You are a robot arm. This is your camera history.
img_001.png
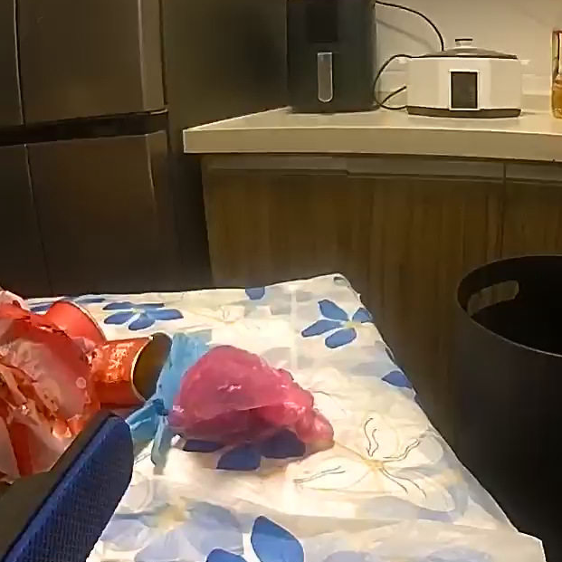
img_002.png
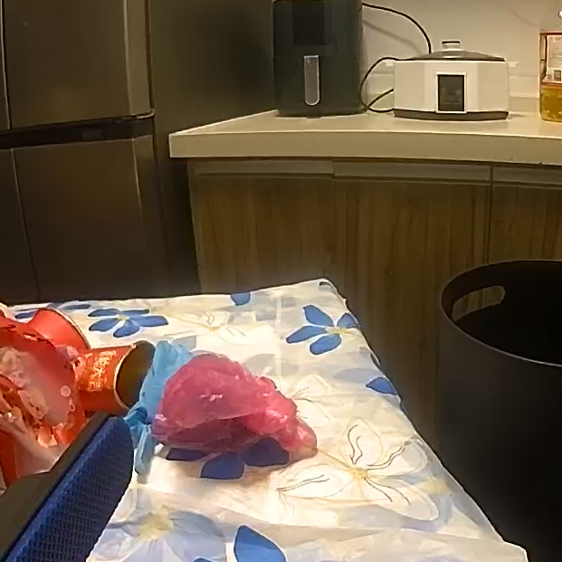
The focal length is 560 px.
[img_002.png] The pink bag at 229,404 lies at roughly 353 mm from the camera.
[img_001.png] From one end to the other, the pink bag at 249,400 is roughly 98 mm.
